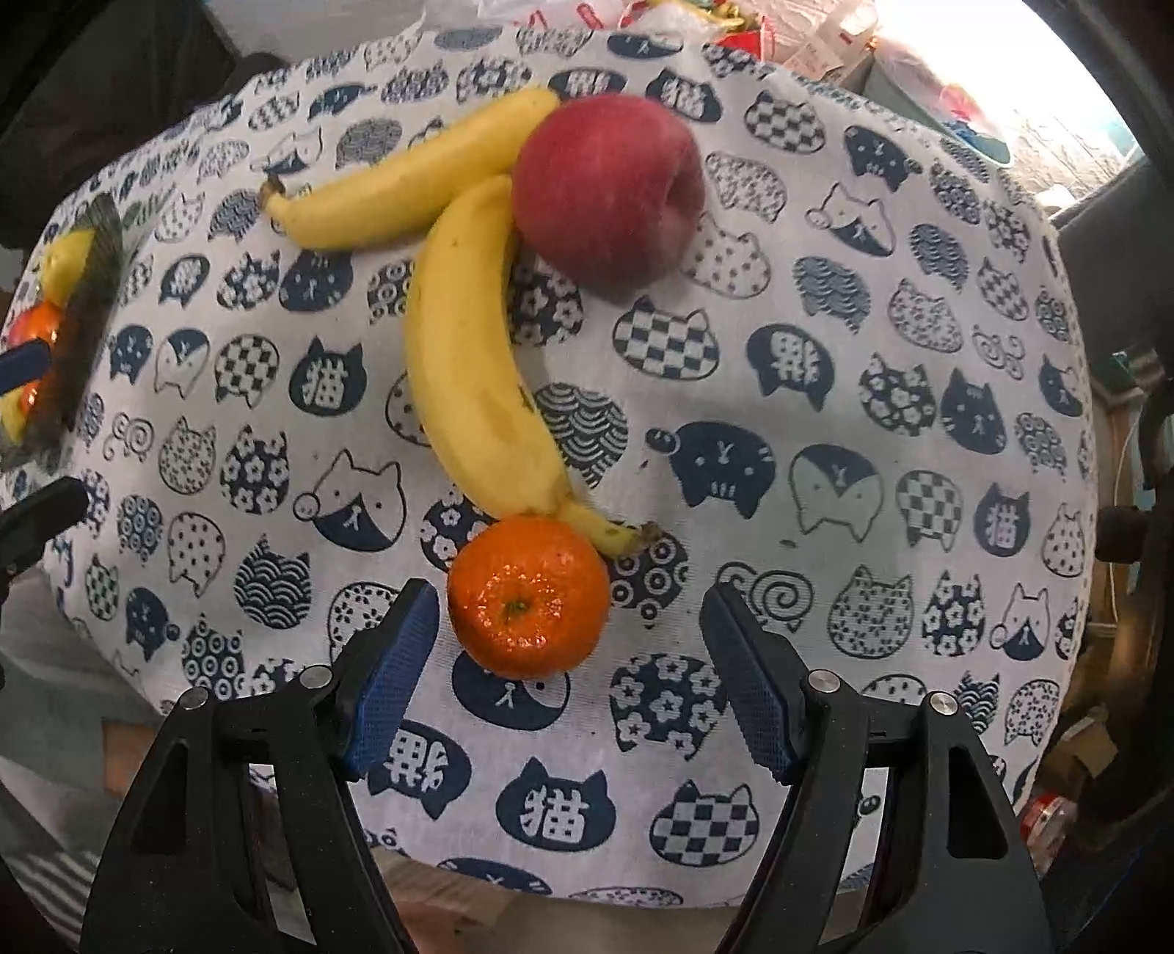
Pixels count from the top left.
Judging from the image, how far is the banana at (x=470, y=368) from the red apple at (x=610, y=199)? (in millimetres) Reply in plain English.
Around 66 millimetres.
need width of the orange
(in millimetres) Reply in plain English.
I'd put it at 43 millimetres.
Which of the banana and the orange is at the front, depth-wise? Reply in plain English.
The orange is the nearer one.
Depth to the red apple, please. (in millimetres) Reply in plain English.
The depth is 112 millimetres.
